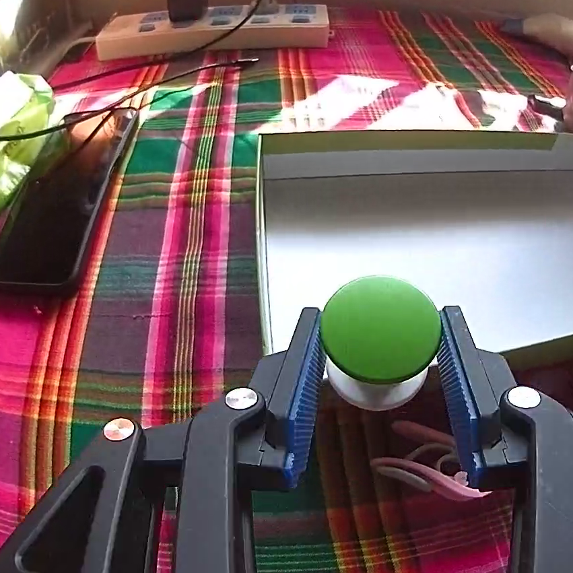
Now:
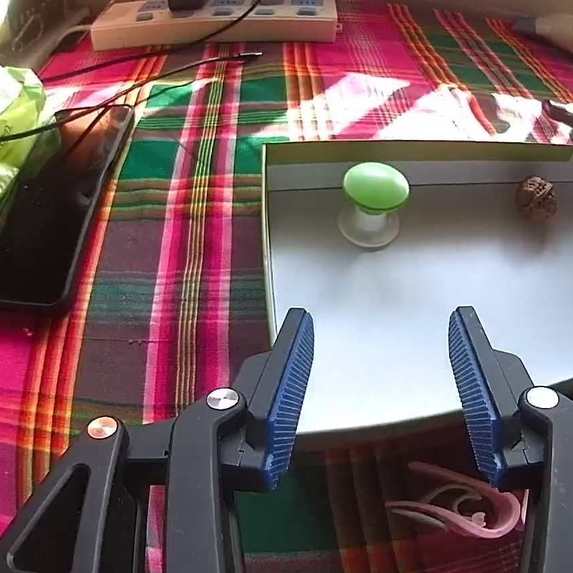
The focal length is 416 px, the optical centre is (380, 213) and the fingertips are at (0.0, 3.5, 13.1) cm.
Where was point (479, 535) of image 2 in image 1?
[463, 494]
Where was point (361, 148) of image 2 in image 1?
[351, 137]
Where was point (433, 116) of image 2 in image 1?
[420, 112]
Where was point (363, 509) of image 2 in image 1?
[350, 469]
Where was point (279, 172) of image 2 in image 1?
[274, 161]
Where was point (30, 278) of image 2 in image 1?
[41, 262]
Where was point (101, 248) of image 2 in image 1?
[108, 235]
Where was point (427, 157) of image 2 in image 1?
[415, 146]
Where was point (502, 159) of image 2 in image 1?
[487, 148]
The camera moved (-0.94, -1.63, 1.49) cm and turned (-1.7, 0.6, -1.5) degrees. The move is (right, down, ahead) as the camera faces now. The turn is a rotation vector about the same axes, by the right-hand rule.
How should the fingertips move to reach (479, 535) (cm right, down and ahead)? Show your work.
Same point in image 1: (463, 494)
Lens distortion: too large to triangulate
Depth ≈ 11.4 cm
Right of the camera ≈ 3.6 cm
Down from the camera ≈ 11.7 cm
Offset = (right, down, depth) - fingertips = (3.6, 11.7, 11.4) - (0.0, 3.5, 13.1) = (3.6, 8.2, -1.7) cm
Between the fingers? no
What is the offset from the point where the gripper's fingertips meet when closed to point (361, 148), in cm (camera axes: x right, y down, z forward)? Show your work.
Same point in image 1: (351, 137)
Lens distortion: small
With the camera's turn undone = (351, 137) rotated by (1.7, -0.6, 1.5) degrees = (349, 123)
Shift in y = 123 - 148 = -25 px
Pixels from centre = 123 - 213 = -90 px
Depth = (focal length × move down - pixels from centre × move ahead) / shift = (416 × (-1.63) - (-90) × 1.49) / (-25) = (-678.08 - (-134.1)) / (-25) = -543.98 / (-25) = 21.8 cm
Right of the camera = (x - centre x) × depth / focal length = (361 - 380) × 21.8 / 416 = -1.0 cm
Down from the camera = (y - centre y) × depth / focal length = (148 - 213) × 21.8 / 416 = -3.4 cm
Offset = (right, down, depth) - fingertips = (-1.0, -3.4, 21.8) - (0.0, 3.5, 13.1) = (-1.0, -6.9, 8.7) cm
Between the fingers? no
